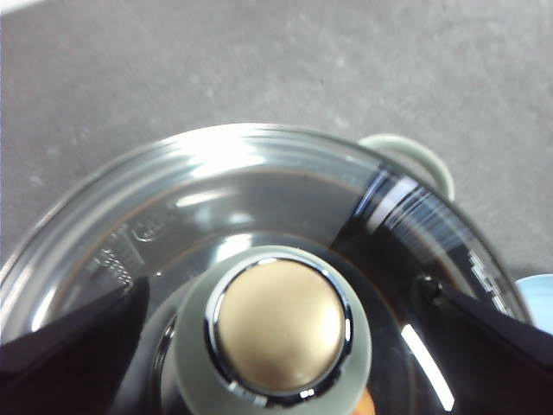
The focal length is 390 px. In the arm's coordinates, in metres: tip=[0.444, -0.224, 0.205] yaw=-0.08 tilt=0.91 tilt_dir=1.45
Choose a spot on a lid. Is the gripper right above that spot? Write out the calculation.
Lid: pixel (97, 287)
Where the gripper would land: (282, 287)
Error right in the picture ~ -0.088 m
Error up in the picture ~ 0.021 m
Picture right, in the arm's axes = (cos(yaw), sin(yaw)) = (cos(-0.08), sin(-0.08)) = (0.997, -0.080)
Picture up, in the arm's axes = (-sin(yaw), cos(yaw)) = (0.080, 0.997)
Move = error right * picture right + error up * picture up = -0.088 * (0.997, -0.080) + 0.021 * (0.080, 0.997) = (-0.086, 0.028) m
New position = tip + move = (0.444, -0.224) + (-0.086, 0.028) = (0.358, -0.196) m
Length of the move = sqrt((-0.086)**2 + 0.028**2) = 0.090 m
Lined up (within 0.02 m)? 0.090 >= 0.02, so no
